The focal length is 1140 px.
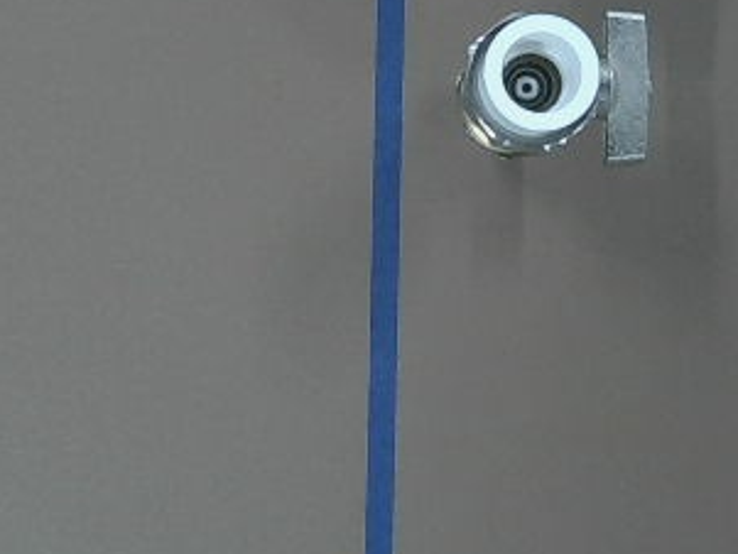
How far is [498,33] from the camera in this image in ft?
1.046

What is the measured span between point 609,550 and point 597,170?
0.140m

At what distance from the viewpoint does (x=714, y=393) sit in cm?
41.6

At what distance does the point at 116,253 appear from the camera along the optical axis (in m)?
0.419

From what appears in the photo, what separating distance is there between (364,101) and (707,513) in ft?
0.648

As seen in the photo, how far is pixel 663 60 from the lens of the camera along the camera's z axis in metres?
0.409

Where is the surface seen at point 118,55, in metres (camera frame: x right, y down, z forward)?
(-0.090, -0.080, 0.414)

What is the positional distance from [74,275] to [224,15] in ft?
0.356

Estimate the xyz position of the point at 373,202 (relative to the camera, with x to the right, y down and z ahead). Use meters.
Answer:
(0.002, -0.027, 0.415)

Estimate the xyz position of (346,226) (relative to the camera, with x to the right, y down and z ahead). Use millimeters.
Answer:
(-8, -18, 416)

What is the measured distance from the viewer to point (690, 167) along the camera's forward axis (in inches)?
16.18

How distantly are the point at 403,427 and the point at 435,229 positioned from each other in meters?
0.074

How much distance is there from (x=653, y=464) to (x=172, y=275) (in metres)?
0.189

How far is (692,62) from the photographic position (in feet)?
1.339

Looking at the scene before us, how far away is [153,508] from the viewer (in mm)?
425

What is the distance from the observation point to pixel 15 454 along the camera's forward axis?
1.395 ft

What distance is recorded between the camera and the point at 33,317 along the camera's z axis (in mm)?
421

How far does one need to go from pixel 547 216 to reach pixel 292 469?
0.131m
